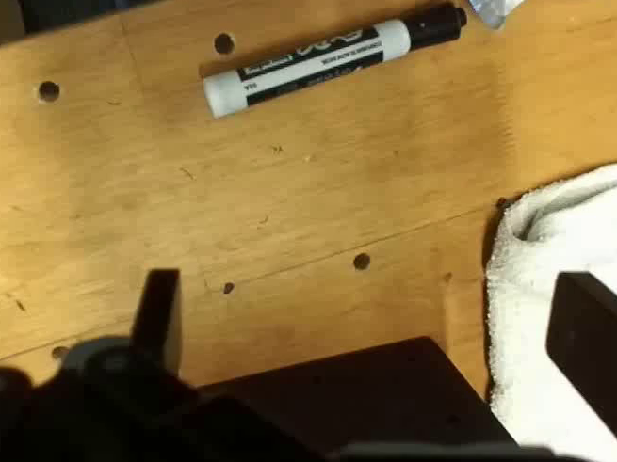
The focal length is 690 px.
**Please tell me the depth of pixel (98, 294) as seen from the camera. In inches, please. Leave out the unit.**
13.1

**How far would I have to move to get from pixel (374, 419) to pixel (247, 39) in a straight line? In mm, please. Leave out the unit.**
184

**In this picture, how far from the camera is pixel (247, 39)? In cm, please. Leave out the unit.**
30.6

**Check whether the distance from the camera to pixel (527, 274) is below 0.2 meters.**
no

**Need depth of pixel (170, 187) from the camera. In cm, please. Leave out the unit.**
32.2

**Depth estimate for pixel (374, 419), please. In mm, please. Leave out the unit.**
331

